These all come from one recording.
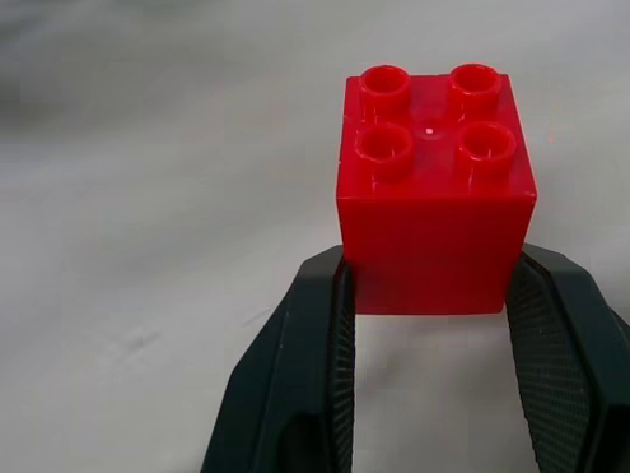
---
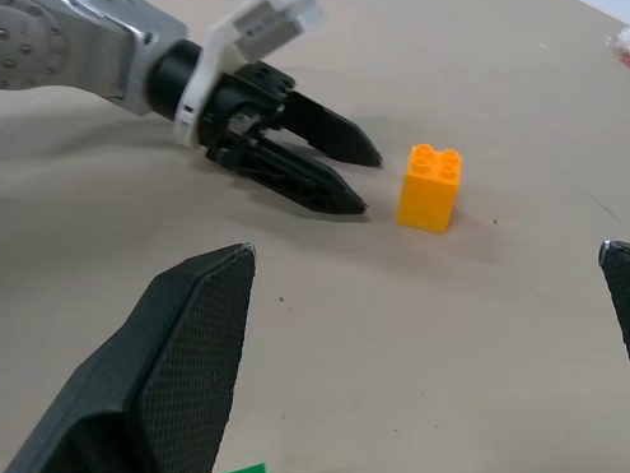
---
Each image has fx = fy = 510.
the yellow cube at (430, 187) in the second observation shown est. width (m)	0.030
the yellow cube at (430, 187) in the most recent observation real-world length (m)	0.049
